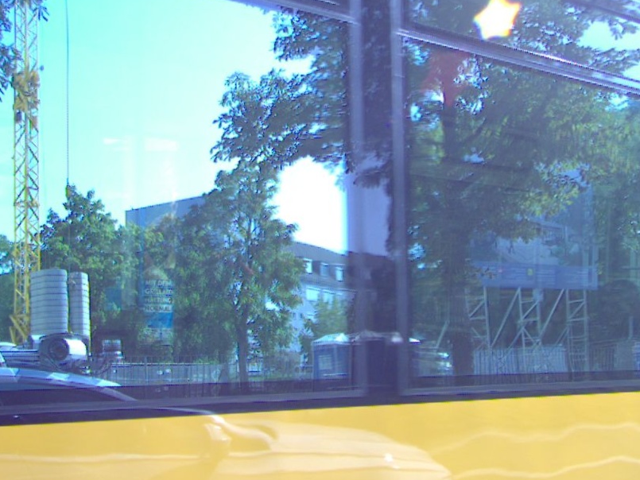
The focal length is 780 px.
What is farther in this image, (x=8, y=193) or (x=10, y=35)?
(x=10, y=35)

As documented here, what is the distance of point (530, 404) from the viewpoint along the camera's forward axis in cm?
251

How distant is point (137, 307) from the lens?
7.81 feet

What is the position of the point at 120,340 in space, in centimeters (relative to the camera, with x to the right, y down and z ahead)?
(-63, 30, 240)

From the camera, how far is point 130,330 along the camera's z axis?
7.63 feet

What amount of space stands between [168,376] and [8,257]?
0.69 m

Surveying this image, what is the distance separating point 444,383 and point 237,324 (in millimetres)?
646

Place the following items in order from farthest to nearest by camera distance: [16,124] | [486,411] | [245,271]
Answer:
[486,411], [245,271], [16,124]

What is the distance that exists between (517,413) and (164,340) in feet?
3.64

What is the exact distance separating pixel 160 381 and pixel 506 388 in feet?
3.36

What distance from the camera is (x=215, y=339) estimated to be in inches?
82.2

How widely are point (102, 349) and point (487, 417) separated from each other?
118 cm

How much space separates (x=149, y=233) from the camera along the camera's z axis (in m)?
4.43

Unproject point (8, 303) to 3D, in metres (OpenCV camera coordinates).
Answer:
(-0.62, 0.12, 1.49)

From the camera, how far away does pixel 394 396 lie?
2.17m

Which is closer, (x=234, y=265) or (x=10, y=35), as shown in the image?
(x=10, y=35)

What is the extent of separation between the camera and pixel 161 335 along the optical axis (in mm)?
2232

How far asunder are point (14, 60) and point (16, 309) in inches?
19.8

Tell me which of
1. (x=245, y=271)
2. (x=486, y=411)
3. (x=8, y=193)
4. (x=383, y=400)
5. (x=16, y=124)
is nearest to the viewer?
(x=8, y=193)

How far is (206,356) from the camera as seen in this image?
6.19 feet

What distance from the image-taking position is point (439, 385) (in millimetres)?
2263

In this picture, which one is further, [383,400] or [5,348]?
[383,400]

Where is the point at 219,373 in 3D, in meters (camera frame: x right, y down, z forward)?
(-0.25, 0.32, 1.94)
